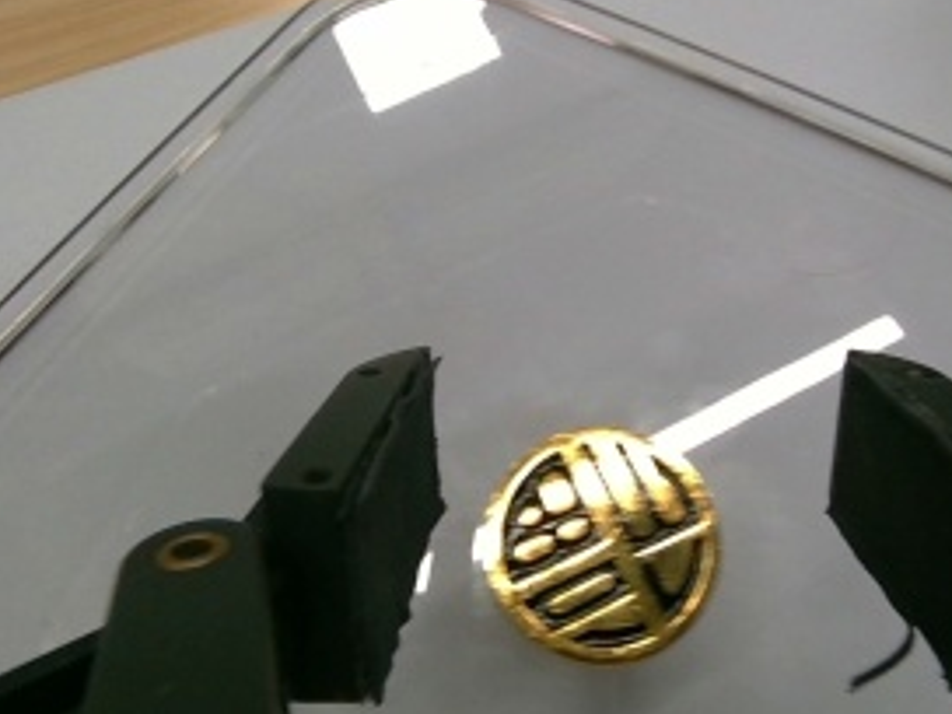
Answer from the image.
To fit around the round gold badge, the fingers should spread 0.042 m.
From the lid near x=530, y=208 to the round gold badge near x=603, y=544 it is 0.080 m.
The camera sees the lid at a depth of 0.175 m.
